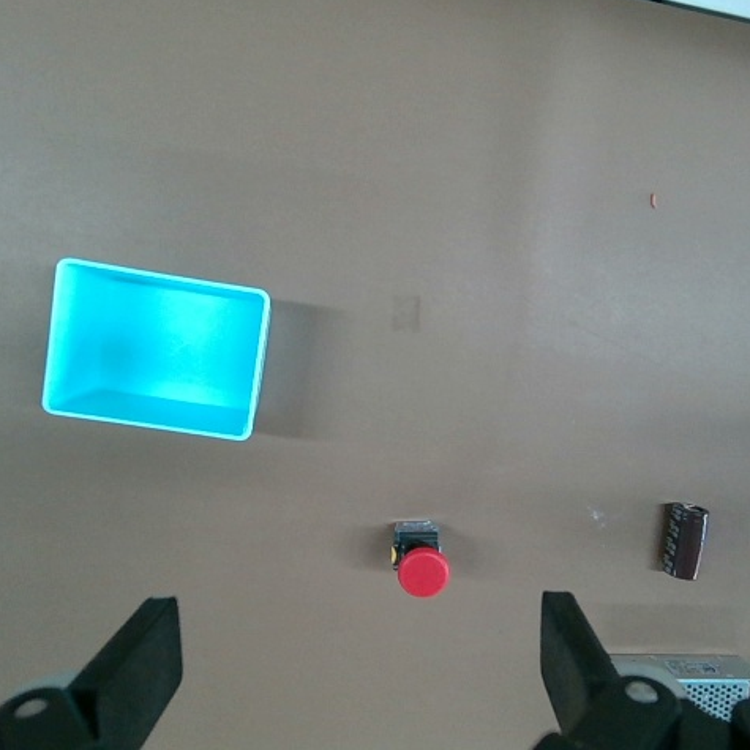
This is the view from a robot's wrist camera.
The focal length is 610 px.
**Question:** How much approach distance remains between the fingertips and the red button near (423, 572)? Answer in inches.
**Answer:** Estimated 11.1 in.

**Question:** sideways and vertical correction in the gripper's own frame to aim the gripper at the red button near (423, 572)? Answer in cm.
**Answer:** Move the gripper 2.6 cm right and 10.8 cm down.

